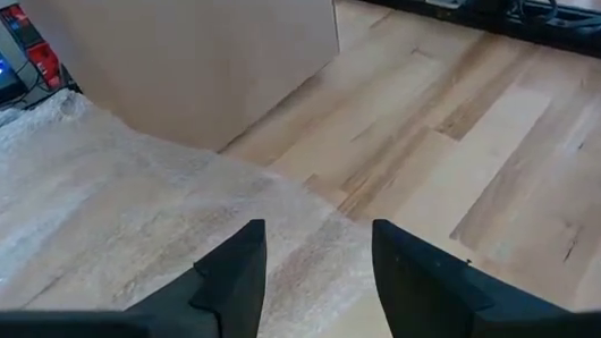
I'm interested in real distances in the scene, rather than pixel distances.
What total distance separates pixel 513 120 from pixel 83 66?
0.41 meters

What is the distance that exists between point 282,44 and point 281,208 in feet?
0.56

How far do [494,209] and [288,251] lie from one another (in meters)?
0.18

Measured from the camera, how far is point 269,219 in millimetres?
333

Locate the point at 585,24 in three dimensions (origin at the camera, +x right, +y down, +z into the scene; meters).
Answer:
(0.340, -0.172, 0.448)

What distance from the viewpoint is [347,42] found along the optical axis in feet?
1.75

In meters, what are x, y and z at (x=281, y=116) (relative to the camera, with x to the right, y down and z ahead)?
(-0.022, -0.062, 0.432)

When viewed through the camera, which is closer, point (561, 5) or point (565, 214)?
point (565, 214)

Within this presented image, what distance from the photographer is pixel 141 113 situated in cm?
31.2

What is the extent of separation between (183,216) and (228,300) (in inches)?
11.95

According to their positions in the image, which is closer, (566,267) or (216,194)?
(566,267)

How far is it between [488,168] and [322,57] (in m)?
0.22

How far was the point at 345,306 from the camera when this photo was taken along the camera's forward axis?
27.1 centimetres

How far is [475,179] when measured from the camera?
340 millimetres

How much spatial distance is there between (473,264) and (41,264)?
37.2 cm

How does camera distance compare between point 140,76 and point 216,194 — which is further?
point 216,194

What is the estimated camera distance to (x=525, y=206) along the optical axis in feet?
1.03

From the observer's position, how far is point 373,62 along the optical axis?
490mm

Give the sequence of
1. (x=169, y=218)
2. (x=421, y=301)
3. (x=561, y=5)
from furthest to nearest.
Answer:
(x=561, y=5), (x=169, y=218), (x=421, y=301)

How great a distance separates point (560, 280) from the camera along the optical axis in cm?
26.9

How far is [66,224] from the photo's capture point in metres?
0.35

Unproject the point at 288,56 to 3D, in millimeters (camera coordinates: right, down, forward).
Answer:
(-13, -122, 398)

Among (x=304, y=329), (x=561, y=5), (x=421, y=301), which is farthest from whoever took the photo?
(x=561, y=5)
